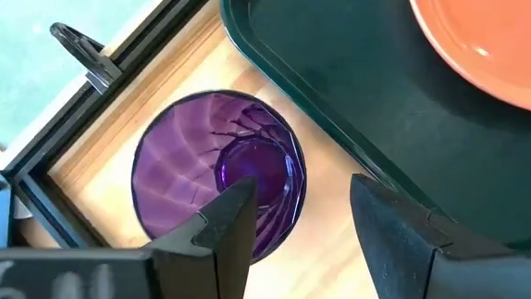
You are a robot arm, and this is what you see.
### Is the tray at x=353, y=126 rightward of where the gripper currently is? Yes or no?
yes

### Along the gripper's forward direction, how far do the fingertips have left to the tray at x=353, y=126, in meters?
0.143m

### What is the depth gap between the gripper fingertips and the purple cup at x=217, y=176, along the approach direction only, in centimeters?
4.2cm

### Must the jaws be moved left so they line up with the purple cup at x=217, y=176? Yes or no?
yes

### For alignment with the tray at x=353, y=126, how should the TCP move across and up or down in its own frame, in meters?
0.051m right; 0.022m down

